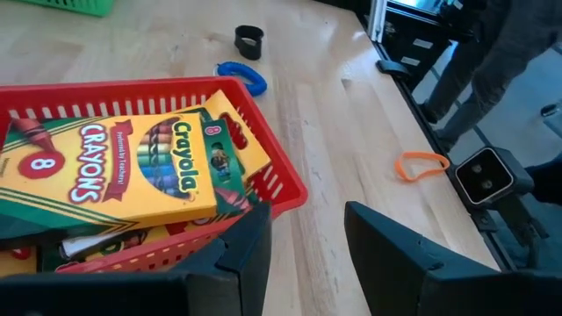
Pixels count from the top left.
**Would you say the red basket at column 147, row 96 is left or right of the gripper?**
left

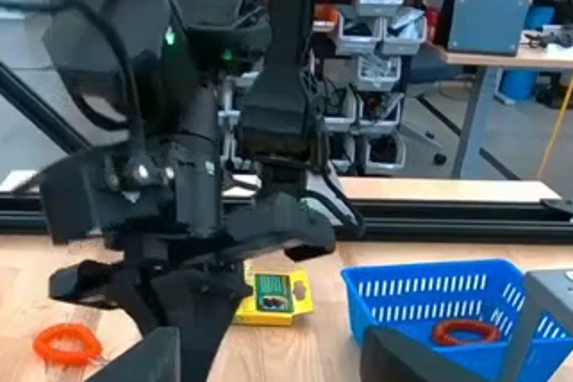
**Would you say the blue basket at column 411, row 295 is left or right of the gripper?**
right

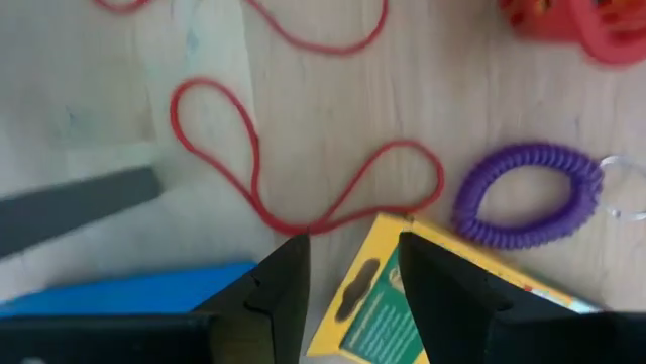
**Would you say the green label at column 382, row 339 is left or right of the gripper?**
right

